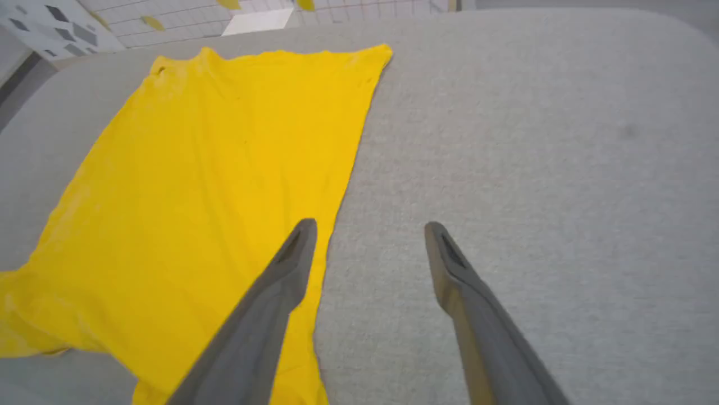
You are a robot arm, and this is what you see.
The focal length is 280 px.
[request] is the spot at x=403, y=187 more distant from the lens than the spot at x=442, y=244
Return a boolean.
[reply] True
[request] Where along the depth axis is the spot at x=281, y=233, counting from the camera, in millimeters? Digits only.
[reply] 226
[request] Quick one: depth of the spot at x=354, y=73, in millimeters? Digits only.
[reply] 285
